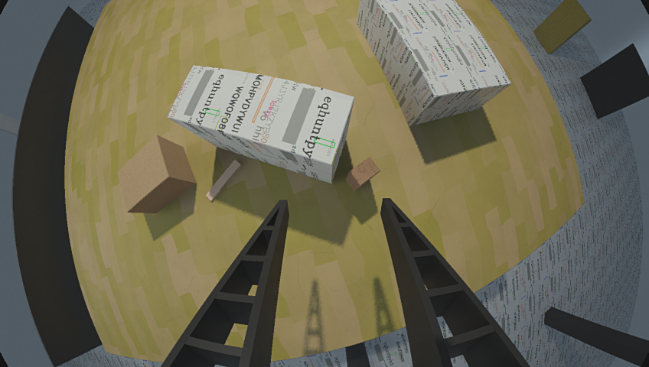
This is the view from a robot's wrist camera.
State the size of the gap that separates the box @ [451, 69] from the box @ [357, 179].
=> 8.6 cm
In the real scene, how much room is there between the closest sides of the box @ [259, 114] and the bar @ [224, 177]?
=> 0.8 cm
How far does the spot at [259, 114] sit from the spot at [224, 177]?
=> 13.6 cm
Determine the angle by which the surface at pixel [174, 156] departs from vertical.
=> 0 degrees
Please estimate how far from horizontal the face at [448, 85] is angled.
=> 0 degrees
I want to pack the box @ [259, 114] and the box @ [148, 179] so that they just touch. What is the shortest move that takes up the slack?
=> 4.8 cm
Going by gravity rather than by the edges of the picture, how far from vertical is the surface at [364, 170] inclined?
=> 90 degrees
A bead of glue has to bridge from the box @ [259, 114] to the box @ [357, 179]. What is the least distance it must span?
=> 1.4 cm
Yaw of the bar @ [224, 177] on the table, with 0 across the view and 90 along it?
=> 49 degrees
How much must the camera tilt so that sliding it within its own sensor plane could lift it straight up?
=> 83 degrees
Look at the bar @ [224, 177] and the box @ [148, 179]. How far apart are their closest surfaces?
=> 2.4 cm
